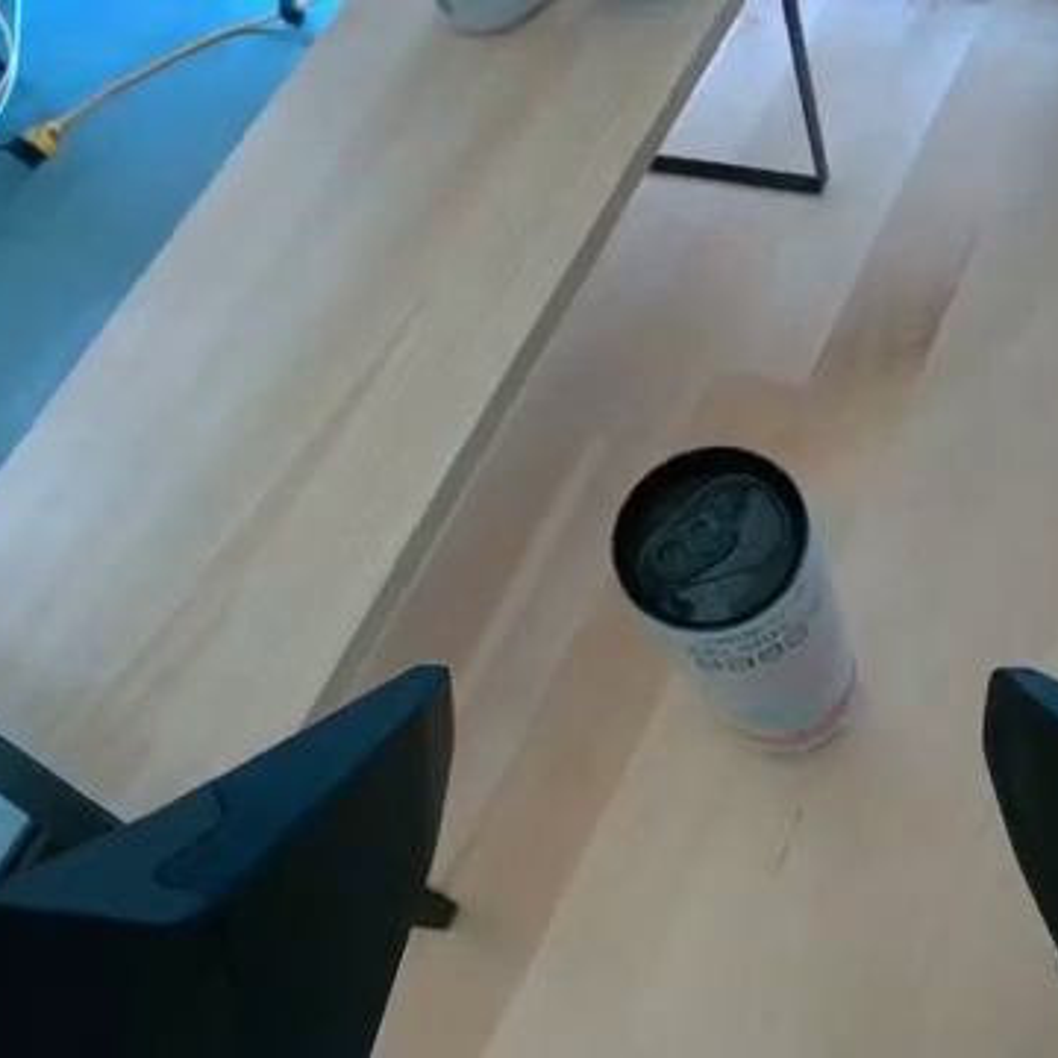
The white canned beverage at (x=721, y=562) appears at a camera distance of 10.0 inches.
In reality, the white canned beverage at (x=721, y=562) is 1.9 inches wide.
